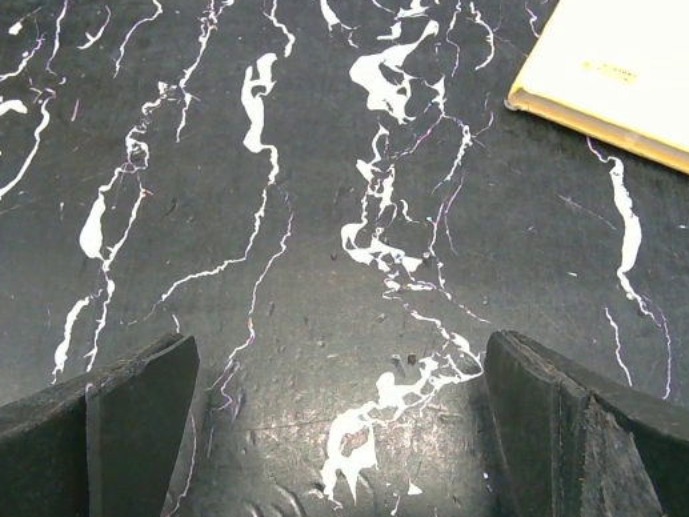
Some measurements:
Where along the depth axis is the surface at [608, 499], counting from the camera, in millimeters?
81 mm, roughly.

Where along the depth axis is the surface at [96, 9], counting from the camera, in millimeters?
250 mm, roughly.

Where along the depth axis is the surface at [184, 224], counting from the camera, in millimeters?
198 mm, roughly.

Where along the depth axis is the surface at [255, 380], counting from the camera, in millimeters?
171 mm, roughly.

Where along the depth axis is the surface at [548, 103], counting from the camera, in millimeters?
201 mm, roughly.

Where along the depth axis is the surface at [275, 397], counting from the camera, in millimeters?
168 mm, roughly.

